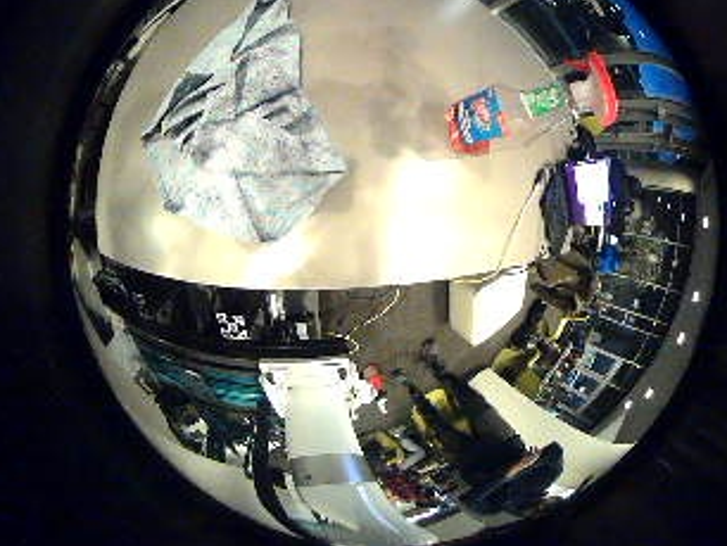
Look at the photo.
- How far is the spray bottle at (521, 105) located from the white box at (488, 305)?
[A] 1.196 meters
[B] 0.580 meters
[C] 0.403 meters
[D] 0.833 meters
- [A]
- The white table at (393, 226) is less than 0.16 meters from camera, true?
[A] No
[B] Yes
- [A]
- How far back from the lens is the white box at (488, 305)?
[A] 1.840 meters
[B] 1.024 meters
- [B]
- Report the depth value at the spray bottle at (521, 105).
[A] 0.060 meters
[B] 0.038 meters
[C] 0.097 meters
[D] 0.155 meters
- [C]
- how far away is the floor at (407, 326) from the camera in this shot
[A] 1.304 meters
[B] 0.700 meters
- [A]
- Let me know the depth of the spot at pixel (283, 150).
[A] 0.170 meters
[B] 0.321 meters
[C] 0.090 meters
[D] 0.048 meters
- [A]
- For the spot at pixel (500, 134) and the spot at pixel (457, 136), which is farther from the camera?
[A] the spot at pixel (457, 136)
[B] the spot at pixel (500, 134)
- [A]
